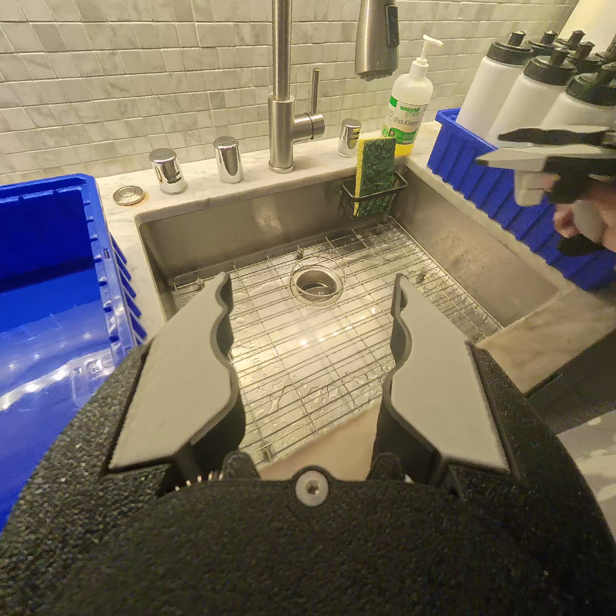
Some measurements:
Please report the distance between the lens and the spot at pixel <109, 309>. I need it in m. Close to 0.250 m.
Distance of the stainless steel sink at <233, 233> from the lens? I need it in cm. 58.4 cm.
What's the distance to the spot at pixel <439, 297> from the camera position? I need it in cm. The camera is 62.6 cm from the spot at pixel <439, 297>.
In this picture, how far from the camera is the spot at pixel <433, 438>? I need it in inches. About 2.5 in.
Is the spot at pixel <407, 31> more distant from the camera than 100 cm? Nope.
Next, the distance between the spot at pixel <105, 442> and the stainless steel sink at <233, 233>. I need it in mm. It's about 561 mm.
